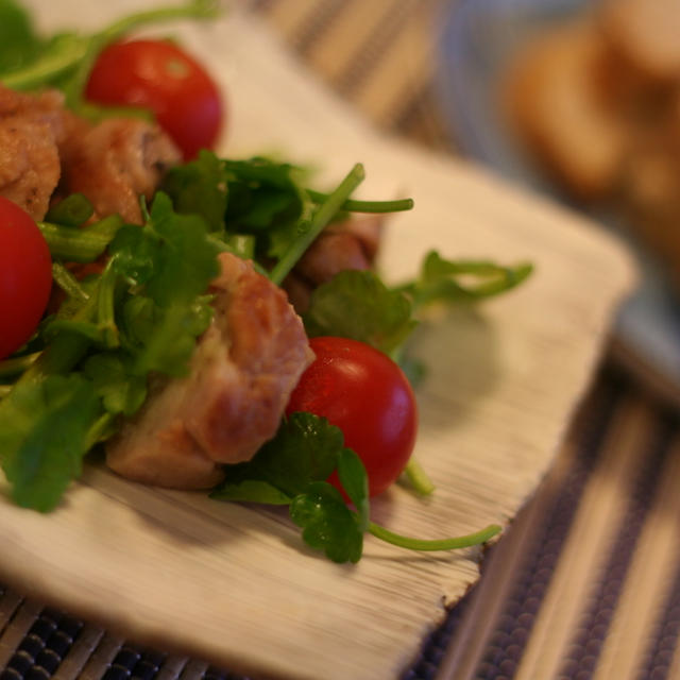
### What's the spatial distance between the grilled chicken piece at (x=219, y=389) and the cherry tomato at (x=362, y=405)?
3.4 centimeters

### the cherry tomato at (x=362, y=405), width
2.2 centimeters

### What's the length of the vector from the cilantro leaf at (x=166, y=286) to the leafy green at (x=317, y=496)?
4.5 centimeters

### Estimate how far from the lens the grilled chicken piece at (x=219, y=389) is.
21.2 centimeters

